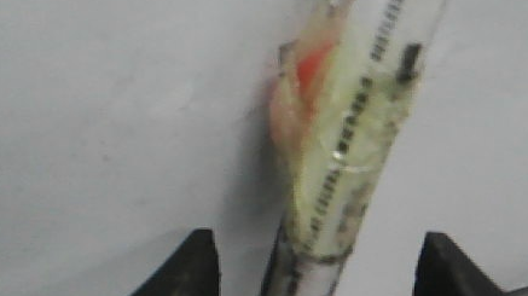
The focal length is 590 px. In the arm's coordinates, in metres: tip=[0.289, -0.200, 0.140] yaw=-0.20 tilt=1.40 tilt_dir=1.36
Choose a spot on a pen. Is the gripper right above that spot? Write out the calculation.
Pen: at (350, 71)
Where the gripper would land: (318, 272)
Gap right in the image: about 0.002 m
Gap up in the image: about 0.001 m
Image right, in the arm's axes = (cos(yaw), sin(yaw)) = (cos(-0.20), sin(-0.20)) = (0.980, -0.199)
Image up, in the arm's axes = (-sin(yaw), cos(yaw)) = (0.199, 0.980)
Move = gap right * image right + gap up * image up = 0.002 * (0.980, -0.199) + 0.001 * (0.199, 0.980) = (0.002, 0.001) m
New position = tip + move = (0.289, -0.200) + (0.002, 0.001) = (0.291, -0.199) m
Distance to move = sqrt(0.002^2 + 0.001^2) = 0.002 m
Lined up (within 0.02 m)? 0.002 < 0.02, so yes
